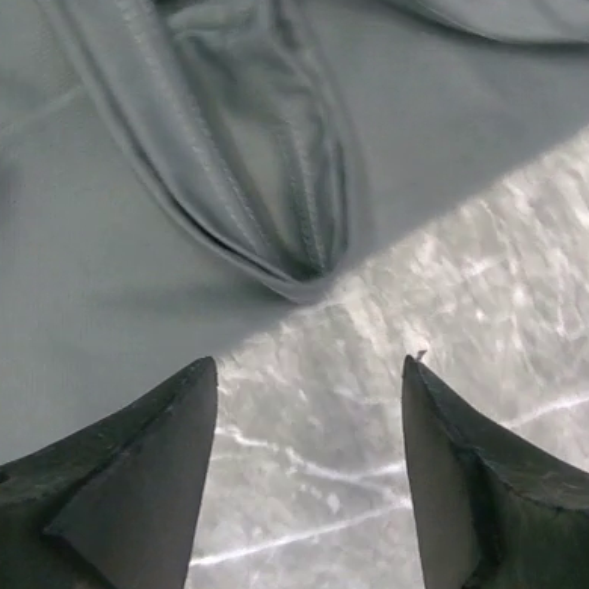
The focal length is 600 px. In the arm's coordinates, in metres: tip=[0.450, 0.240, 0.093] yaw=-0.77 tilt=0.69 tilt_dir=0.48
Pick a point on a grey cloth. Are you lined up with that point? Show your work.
Grey cloth: at (106, 159)
Where the gripper would land, going straight down: (261, 304)
Error right in the image ≈ -0.052 m
Error up in the image ≈ 0.053 m
Image right, in the arm's axes = (cos(yaw), sin(yaw)) = (cos(-0.77), sin(-0.77)) = (0.718, -0.696)
Image up, in the arm's axes = (-sin(yaw), cos(yaw)) = (0.696, 0.718)
Move = error right × image right + error up × image up = -0.052 × (0.718, -0.696) + 0.053 × (0.696, 0.718) = (0.000, 0.074) m
Goal = tip + move = (0.450, 0.240) + (0.000, 0.074) = (0.450, 0.314) m
Distance to move = √(0.000² + 0.074²) = 0.074 m
Lined up (within 0.02 m)? 0.074 ≥ 0.02, so no
